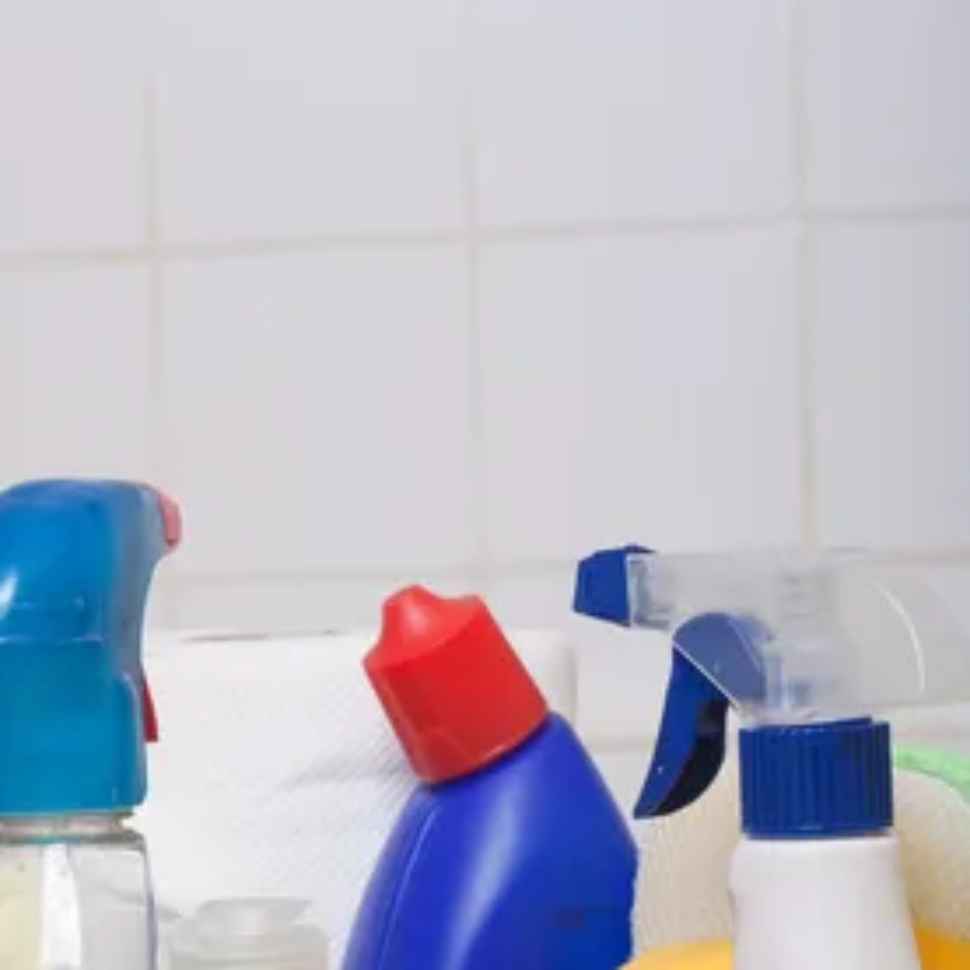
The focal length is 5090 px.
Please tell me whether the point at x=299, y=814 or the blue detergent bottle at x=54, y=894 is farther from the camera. the point at x=299, y=814
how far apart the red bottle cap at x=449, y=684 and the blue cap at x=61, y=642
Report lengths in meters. 0.298 m
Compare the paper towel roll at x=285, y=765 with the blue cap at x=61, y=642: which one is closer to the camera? the blue cap
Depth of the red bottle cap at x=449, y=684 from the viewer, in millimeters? 1678 mm
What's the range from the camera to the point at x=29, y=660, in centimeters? 140.5 cm
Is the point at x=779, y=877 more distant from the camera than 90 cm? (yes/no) yes
